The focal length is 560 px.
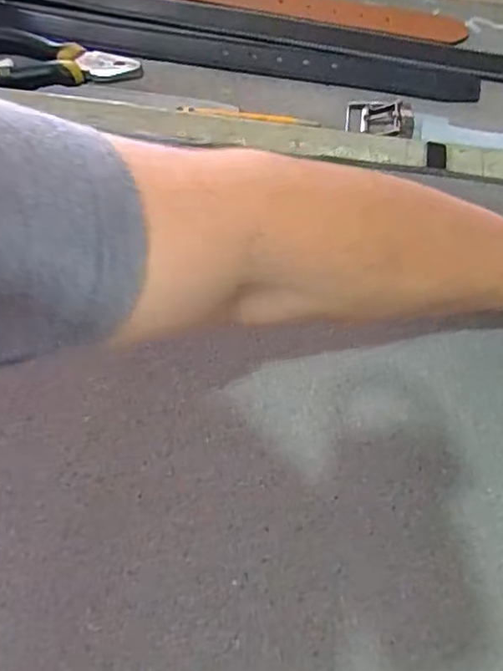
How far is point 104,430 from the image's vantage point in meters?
0.367

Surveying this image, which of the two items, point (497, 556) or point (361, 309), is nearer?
point (361, 309)

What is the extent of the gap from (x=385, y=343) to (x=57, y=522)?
0.235 metres

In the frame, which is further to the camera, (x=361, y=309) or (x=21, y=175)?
(x=361, y=309)

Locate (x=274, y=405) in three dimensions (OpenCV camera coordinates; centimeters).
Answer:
(1.6, 4.6, 36.7)

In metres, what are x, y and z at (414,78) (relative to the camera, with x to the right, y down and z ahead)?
(0.146, -0.230, 0.487)

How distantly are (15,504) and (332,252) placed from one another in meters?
0.251

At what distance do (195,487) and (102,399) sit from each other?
0.275 feet

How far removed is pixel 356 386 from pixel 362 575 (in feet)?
0.374

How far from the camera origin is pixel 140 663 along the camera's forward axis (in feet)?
1.050

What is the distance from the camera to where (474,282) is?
0.286 metres

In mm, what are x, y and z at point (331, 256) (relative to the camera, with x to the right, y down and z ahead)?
(36, -34, 243)

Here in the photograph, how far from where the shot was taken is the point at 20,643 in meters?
0.326

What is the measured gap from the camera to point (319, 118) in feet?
1.567

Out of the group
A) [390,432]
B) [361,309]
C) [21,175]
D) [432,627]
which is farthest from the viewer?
[390,432]

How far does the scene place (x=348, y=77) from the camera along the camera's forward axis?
49.4 centimetres

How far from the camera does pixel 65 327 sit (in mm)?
199

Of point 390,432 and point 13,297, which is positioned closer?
point 13,297

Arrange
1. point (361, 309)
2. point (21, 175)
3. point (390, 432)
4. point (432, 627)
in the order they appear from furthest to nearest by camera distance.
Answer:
point (390, 432)
point (432, 627)
point (361, 309)
point (21, 175)

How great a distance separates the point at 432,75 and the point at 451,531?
0.386 m

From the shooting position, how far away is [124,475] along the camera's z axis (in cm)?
35.7

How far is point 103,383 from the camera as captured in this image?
1.233 ft

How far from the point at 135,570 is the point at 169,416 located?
0.092m
